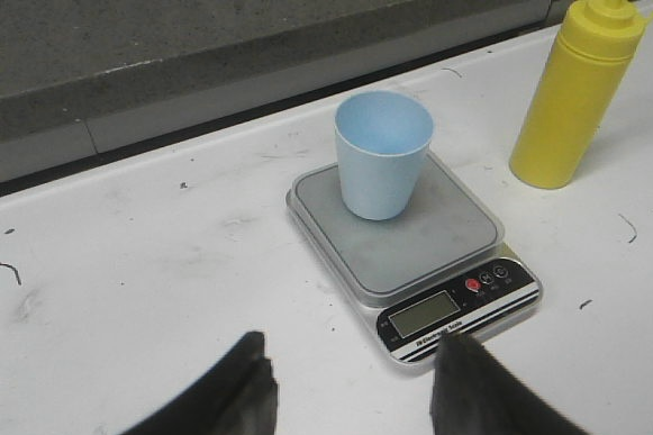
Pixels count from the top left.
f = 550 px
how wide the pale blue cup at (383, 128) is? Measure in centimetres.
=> about 6.4 centimetres
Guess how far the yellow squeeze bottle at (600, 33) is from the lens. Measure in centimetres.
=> about 42.4 centimetres
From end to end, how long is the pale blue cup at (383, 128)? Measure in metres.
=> about 0.099 metres
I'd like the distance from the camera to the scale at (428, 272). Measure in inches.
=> about 16.9 inches
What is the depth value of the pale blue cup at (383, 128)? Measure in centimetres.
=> about 44.2 centimetres
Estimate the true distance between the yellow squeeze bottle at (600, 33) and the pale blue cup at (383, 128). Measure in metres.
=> about 0.179 metres
